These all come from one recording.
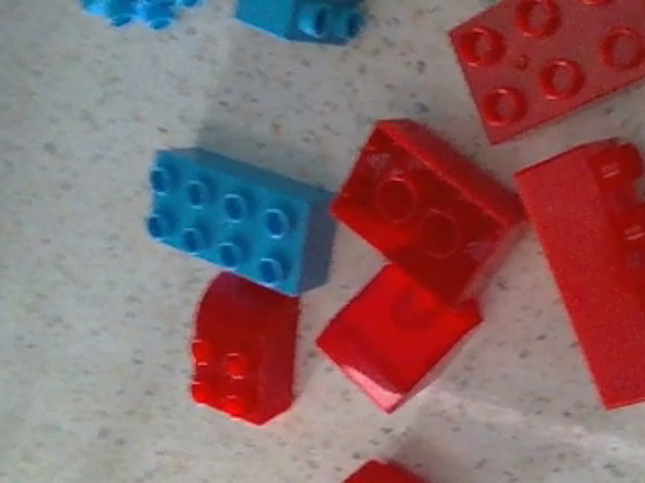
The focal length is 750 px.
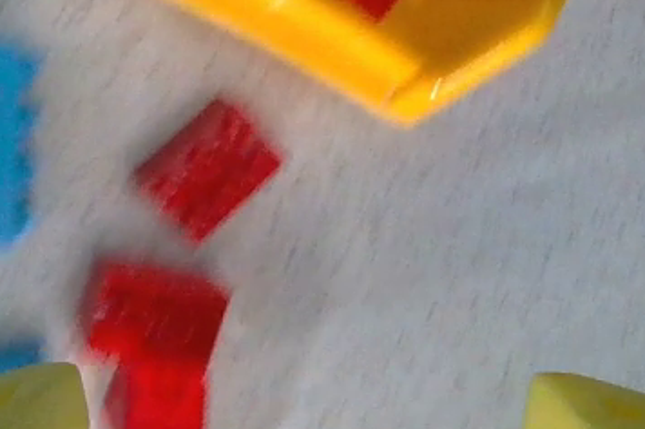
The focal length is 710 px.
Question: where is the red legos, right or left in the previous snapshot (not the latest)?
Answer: right

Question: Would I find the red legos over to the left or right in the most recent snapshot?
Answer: left

